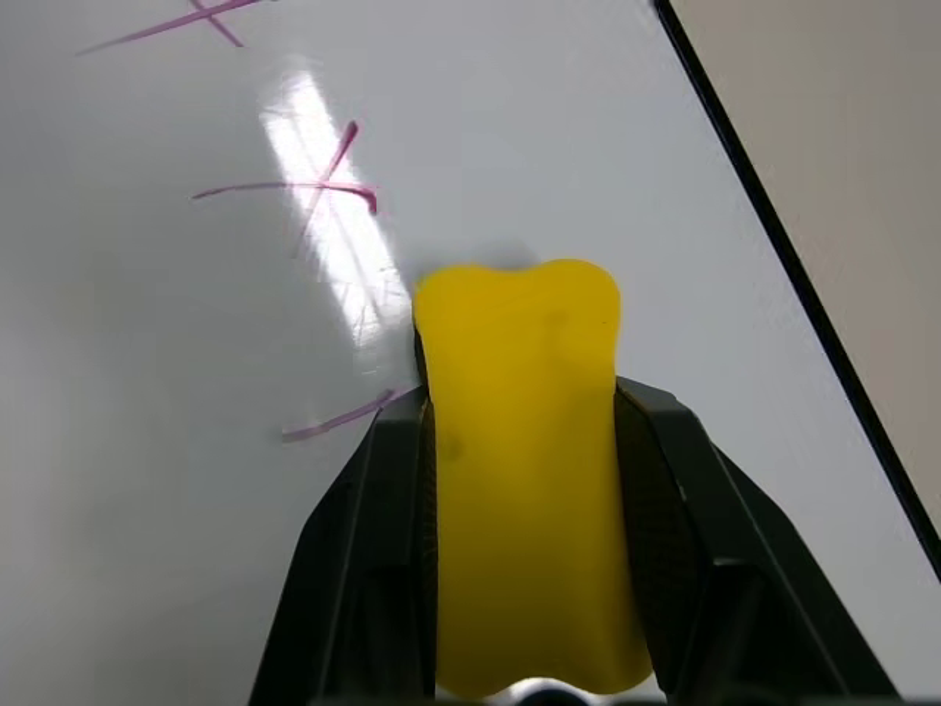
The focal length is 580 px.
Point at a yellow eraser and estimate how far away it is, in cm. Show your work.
Location: (527, 469)
Edges: (517, 269), (545, 676)
Apparent span = √((545 − 517)² + (676 − 269)²) = 408 px
Physical span ≈ 6.0 cm
Depth = focal length × physical span ÷ apparent span = 580 × 6.0 ÷ 408 = 8.5 cm
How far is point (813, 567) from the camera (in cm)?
6.2
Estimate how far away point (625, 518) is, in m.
0.08
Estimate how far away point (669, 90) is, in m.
0.14
